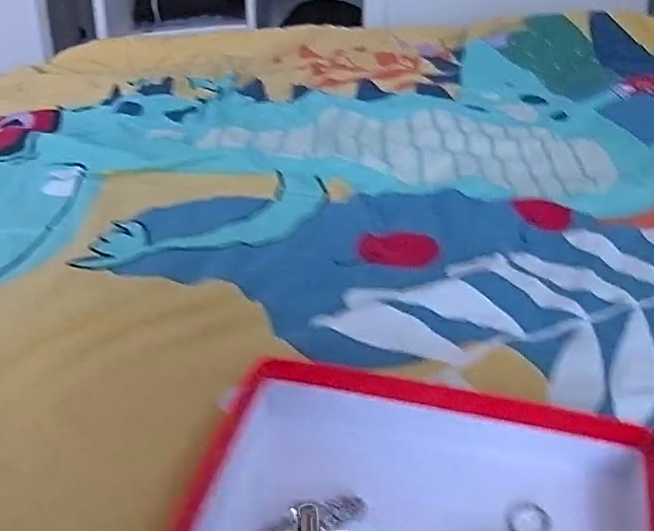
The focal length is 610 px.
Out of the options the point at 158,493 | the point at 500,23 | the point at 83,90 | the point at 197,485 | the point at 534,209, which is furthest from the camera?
the point at 500,23

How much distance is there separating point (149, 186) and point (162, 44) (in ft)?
2.055

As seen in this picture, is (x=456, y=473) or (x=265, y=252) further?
(x=265, y=252)

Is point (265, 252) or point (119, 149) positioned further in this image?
point (119, 149)

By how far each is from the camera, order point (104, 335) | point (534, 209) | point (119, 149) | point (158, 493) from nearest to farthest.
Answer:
point (158, 493) < point (104, 335) < point (534, 209) < point (119, 149)

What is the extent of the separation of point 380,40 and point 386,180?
599 millimetres

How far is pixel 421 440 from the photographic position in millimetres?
296

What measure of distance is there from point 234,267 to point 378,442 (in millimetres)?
187

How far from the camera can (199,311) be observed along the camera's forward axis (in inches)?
15.31

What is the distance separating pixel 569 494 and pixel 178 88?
0.733m

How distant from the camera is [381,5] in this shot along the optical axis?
1.403 m

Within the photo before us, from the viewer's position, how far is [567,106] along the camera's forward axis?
2.485ft

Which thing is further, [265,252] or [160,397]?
[265,252]

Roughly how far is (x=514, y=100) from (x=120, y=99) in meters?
0.534

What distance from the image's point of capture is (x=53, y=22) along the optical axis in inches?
66.38

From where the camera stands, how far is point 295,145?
2.061 ft

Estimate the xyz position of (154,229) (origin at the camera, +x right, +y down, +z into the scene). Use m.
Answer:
(-0.141, -0.033, 0.490)

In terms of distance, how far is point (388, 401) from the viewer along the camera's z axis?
0.294 m

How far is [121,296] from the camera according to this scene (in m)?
0.409

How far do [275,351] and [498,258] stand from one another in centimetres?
18.3

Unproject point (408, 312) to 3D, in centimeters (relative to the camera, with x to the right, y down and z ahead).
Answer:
(5.0, 2.8, 37.2)

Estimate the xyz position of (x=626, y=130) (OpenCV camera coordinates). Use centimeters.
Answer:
(34.6, -17.3, 64.0)

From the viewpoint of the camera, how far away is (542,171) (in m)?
0.579
